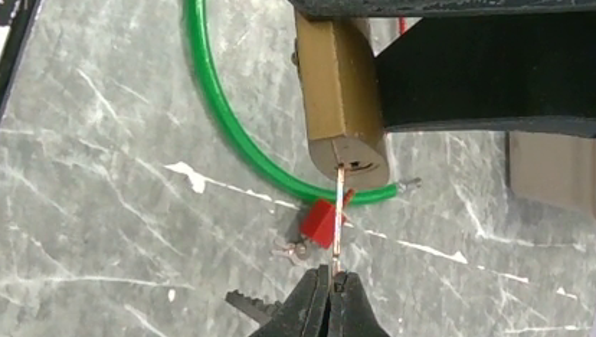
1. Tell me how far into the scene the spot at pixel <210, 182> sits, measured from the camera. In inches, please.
17.8
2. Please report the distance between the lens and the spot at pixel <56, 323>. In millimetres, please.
400
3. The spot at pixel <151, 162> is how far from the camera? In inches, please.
16.9
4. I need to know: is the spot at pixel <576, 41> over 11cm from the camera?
Yes
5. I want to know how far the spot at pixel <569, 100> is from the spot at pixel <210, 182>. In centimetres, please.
31.4
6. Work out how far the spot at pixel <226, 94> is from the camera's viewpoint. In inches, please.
17.9
